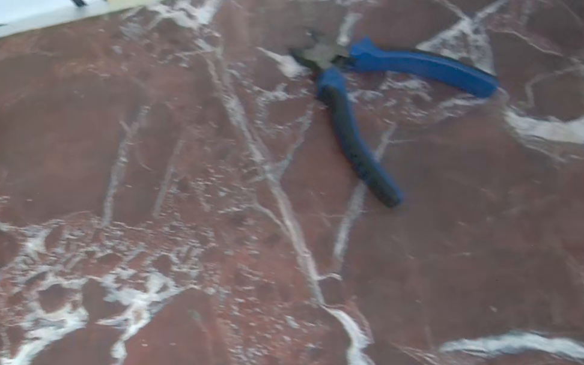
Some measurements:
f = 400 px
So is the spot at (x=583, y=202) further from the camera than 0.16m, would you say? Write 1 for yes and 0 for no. 1
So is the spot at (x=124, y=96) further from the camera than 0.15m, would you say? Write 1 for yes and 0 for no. 1
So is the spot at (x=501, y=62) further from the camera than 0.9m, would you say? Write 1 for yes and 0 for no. 0
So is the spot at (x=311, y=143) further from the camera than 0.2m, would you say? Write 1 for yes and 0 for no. 1
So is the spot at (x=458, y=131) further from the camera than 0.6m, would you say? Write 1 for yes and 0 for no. 0
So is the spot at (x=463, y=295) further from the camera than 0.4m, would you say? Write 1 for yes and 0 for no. 0
